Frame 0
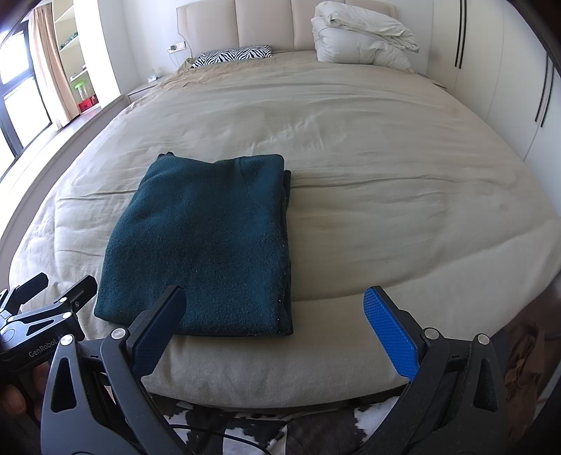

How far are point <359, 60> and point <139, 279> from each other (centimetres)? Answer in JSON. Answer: {"answer_cm": 146.0}
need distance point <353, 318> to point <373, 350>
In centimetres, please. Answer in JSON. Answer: {"answer_cm": 4.1}
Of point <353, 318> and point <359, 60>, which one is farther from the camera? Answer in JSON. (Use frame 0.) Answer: {"answer": "point <359, 60>"}
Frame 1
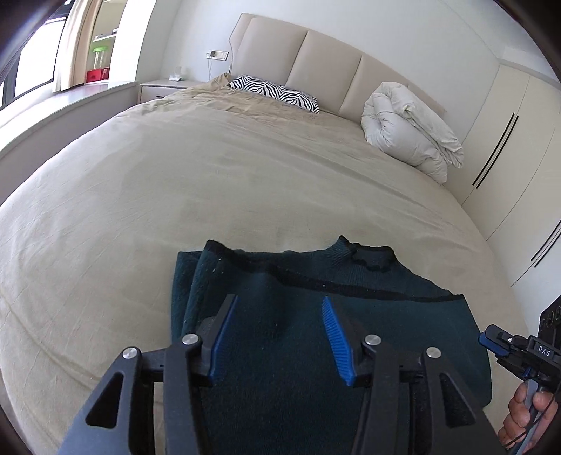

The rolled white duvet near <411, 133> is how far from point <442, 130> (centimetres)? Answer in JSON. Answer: {"answer_cm": 24.8}
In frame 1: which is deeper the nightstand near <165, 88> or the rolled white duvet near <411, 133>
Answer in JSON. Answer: {"answer": "nightstand"}
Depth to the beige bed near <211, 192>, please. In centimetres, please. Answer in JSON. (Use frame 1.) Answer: {"answer_cm": 29.3}
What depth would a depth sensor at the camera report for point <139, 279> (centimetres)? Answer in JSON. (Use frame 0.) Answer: {"answer_cm": 19.7}
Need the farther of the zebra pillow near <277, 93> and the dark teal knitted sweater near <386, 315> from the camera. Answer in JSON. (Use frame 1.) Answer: {"answer": "zebra pillow"}
